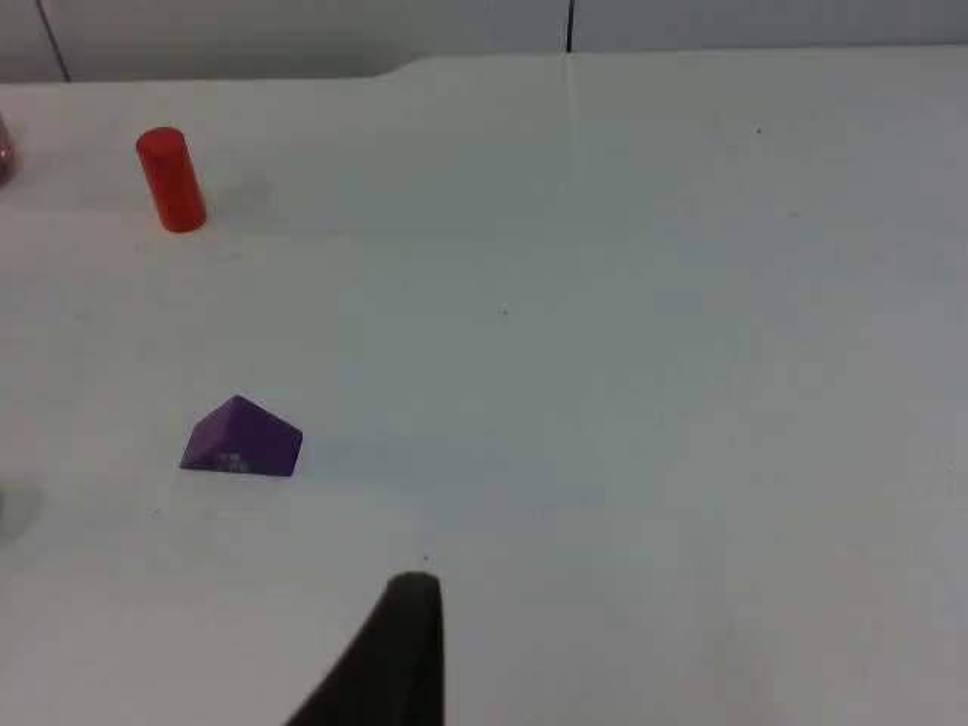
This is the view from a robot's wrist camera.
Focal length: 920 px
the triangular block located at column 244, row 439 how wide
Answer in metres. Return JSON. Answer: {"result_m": 0.04}
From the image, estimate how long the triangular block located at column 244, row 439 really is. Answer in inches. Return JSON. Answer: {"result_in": 2}
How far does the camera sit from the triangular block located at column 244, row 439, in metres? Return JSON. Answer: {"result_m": 0.46}
